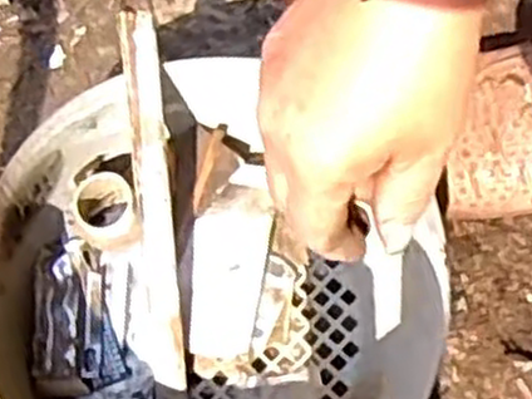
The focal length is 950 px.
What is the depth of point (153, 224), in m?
0.460
